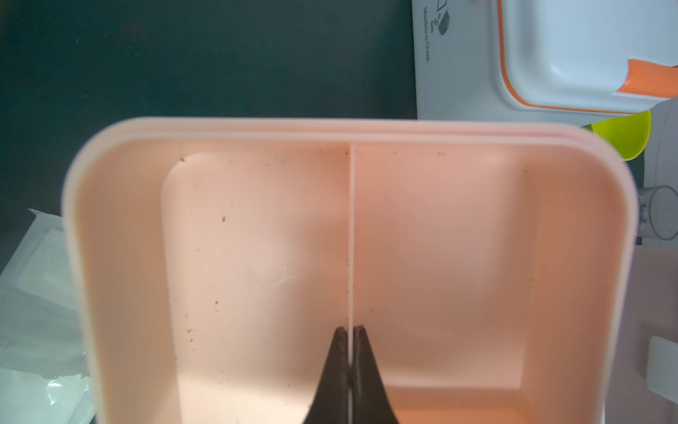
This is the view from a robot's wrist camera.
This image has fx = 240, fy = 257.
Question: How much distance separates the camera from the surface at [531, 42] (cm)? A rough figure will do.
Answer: 16 centimeters

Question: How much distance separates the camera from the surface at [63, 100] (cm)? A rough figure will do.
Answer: 21 centimeters

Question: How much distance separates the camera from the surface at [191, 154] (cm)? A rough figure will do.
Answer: 10 centimeters

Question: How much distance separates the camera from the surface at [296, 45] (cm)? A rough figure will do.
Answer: 26 centimeters

